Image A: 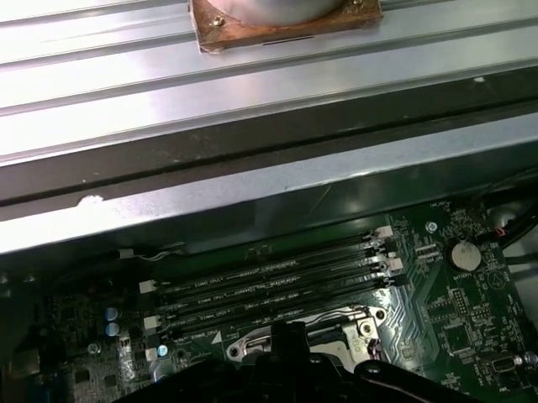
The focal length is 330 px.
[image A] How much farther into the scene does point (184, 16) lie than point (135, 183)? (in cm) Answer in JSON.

{"answer_cm": 21.4}

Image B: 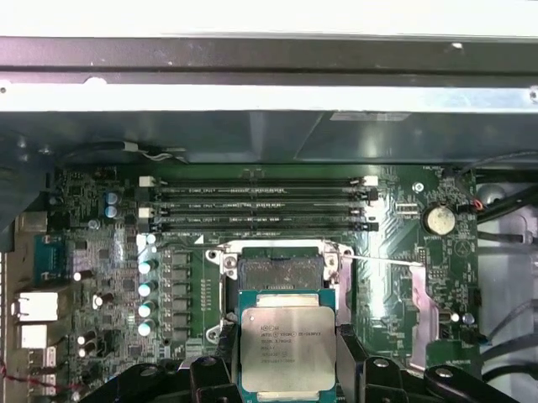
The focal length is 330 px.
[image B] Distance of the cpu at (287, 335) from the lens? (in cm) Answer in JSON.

{"answer_cm": 15.0}

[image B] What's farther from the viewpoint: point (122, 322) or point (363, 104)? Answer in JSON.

{"answer": "point (122, 322)"}

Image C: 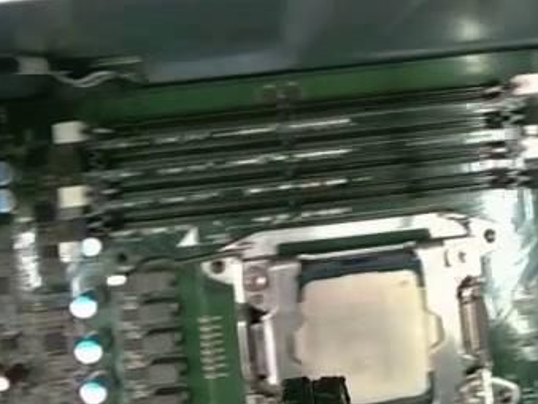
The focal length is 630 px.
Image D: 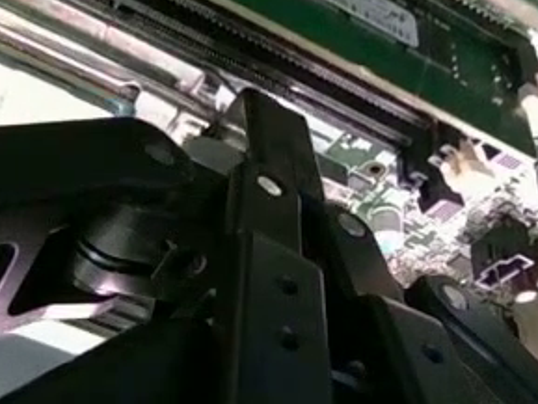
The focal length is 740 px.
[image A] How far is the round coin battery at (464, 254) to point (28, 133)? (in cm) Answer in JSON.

{"answer_cm": 32.9}

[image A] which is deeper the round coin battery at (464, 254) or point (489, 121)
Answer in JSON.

{"answer": "round coin battery at (464, 254)"}

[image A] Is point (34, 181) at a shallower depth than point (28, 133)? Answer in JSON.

{"answer": true}

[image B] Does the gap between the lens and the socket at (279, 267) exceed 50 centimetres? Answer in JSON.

{"answer": false}

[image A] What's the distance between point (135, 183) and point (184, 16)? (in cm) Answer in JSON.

{"answer_cm": 27.0}

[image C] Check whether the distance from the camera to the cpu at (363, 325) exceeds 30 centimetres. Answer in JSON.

{"answer": false}

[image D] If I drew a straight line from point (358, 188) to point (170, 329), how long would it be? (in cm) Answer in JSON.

{"answer_cm": 10.8}

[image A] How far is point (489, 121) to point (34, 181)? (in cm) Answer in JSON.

{"answer_cm": 10.5}

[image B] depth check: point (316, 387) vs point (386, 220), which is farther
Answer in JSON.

{"answer": "point (386, 220)"}

